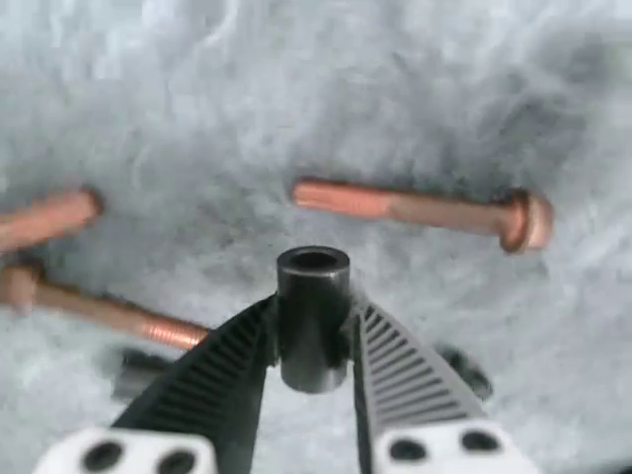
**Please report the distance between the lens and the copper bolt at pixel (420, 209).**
13.1 centimeters

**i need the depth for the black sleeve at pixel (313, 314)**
11.4 centimeters

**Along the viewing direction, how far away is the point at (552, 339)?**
16.7 centimeters

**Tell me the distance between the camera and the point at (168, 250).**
15.1 centimeters

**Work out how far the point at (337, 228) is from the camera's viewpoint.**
14.4 centimeters

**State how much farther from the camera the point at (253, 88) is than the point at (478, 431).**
4.5 centimeters

